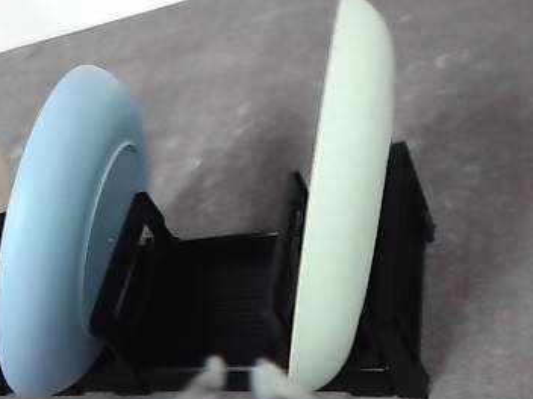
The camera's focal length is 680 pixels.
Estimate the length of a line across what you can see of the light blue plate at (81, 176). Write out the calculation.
Physical size ≈ 18.2 cm
Edges: (23, 393), (108, 75)
Size in the image = √((108 - 23)² + (393 - 75)²) = 329 px
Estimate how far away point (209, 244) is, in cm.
48.6
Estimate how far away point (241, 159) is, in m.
0.56
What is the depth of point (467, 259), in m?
0.41
